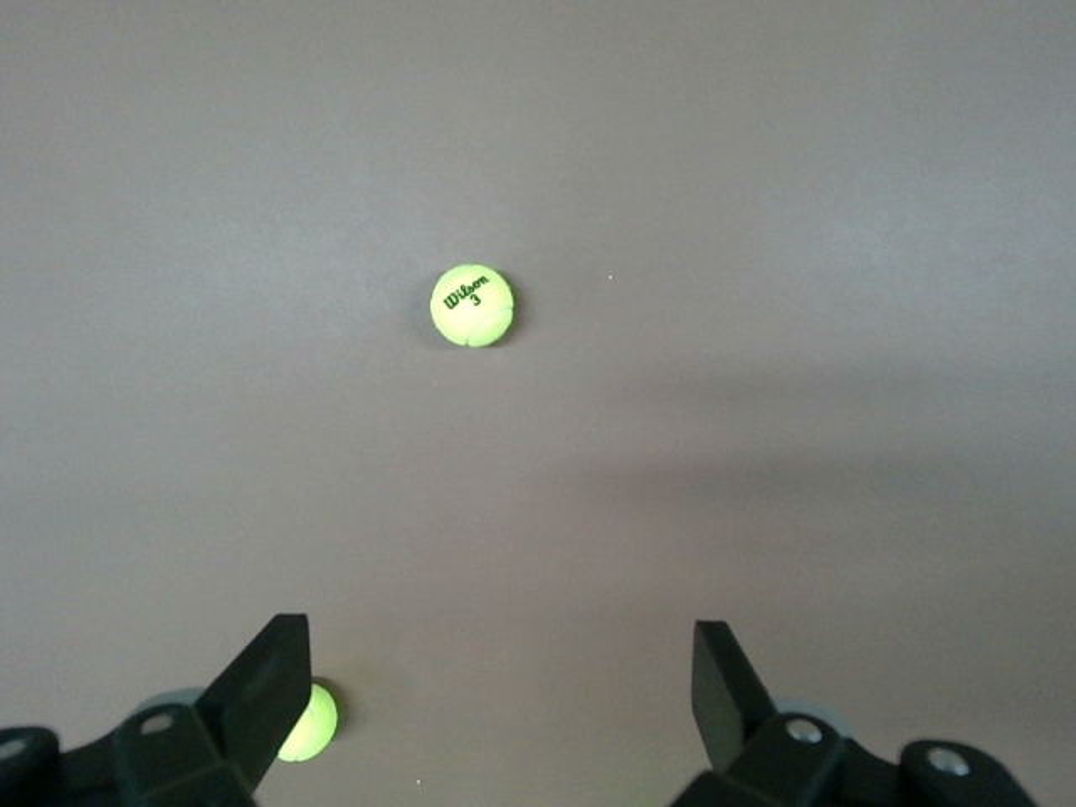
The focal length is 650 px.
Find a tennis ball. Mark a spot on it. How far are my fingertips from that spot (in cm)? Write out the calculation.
Where the fingertips would meet: pixel (502, 657), depth ~ 16.4 cm
Tennis ball: pixel (473, 303), depth ~ 52.3 cm
Ahead = object depth - fingertip depth = 52.3 - 16.4 = 35.9 cm
Right of the fingertips ~ -4.6 cm
Down from the fingertips ~ -14.8 cm
Straight-line distance = sqrt(ahead**2 + right**2 + down**2) = sqrt(35.9**2 + (-4.6)**2 + (-14.8)**2) = 39.1 cm
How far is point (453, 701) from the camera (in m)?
0.64
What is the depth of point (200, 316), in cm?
58.5
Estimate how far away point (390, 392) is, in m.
0.59
